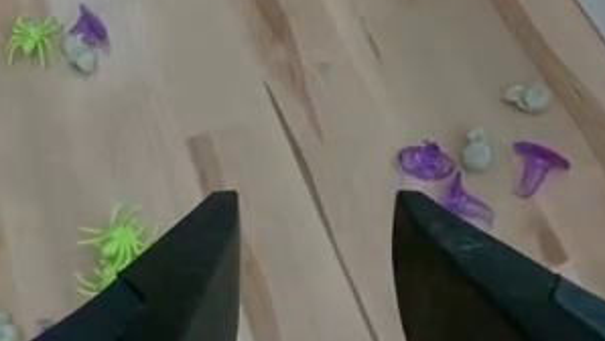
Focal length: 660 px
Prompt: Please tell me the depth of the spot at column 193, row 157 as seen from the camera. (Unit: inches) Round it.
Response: 12 inches

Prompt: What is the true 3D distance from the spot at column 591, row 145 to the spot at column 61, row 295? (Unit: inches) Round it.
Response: 9 inches

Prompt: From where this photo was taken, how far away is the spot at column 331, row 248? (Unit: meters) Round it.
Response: 0.28 meters

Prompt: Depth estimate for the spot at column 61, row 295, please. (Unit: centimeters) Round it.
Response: 27 centimeters

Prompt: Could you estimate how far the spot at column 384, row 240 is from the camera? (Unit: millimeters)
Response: 280 millimeters

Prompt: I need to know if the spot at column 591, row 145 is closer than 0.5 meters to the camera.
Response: yes

